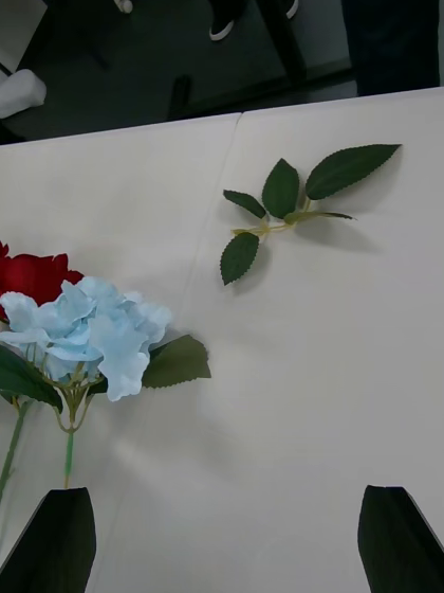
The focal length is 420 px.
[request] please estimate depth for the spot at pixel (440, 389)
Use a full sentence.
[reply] The spot at pixel (440, 389) sits 24.4cm from the camera.
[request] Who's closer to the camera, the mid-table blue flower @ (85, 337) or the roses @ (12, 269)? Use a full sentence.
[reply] Out of the mid-table blue flower @ (85, 337) and the roses @ (12, 269), closest to the camera is the mid-table blue flower.
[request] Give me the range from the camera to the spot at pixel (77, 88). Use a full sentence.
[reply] The z-distance from the camera to the spot at pixel (77, 88) is 199.1cm.
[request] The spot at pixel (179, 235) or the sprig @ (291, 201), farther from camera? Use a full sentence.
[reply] As for the spot at pixel (179, 235) and the sprig @ (291, 201), the farther away is the spot at pixel (179, 235).
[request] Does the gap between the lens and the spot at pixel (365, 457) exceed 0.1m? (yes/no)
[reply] Yes.
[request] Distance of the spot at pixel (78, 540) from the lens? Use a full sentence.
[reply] The spot at pixel (78, 540) lies at roughly 10.1cm from the camera.
